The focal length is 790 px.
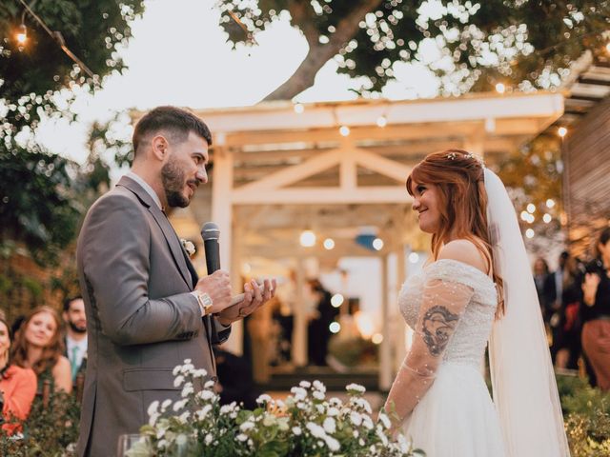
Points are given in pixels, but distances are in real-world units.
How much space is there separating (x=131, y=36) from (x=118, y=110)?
1904mm

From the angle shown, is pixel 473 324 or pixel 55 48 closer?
pixel 473 324

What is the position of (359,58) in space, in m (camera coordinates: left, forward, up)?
(-0.48, 6.98, 1.50)

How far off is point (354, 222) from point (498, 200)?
10.1m

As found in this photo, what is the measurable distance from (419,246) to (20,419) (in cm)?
1207

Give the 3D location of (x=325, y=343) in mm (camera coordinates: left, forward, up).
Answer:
(-519, 19984, -2909)

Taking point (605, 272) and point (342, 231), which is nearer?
point (605, 272)

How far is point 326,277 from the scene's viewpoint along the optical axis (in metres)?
26.3

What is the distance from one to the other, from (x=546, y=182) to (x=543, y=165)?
0.34m

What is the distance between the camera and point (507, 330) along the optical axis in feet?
11.5

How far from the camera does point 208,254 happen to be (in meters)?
3.04

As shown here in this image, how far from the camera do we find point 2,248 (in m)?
8.34

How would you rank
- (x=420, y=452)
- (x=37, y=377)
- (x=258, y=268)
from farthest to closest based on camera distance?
(x=258, y=268), (x=37, y=377), (x=420, y=452)

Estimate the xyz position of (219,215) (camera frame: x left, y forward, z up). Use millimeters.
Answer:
(942, 8719, 142)

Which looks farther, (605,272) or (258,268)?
(258,268)

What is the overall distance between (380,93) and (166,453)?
19.6 ft

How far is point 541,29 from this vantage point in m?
6.31

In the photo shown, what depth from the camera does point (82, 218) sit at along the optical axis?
866 centimetres

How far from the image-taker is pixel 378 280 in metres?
25.9

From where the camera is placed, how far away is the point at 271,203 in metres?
8.83

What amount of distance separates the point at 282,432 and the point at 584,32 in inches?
198

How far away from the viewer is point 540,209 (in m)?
13.5

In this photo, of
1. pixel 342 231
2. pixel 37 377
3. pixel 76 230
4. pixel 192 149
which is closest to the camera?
pixel 192 149
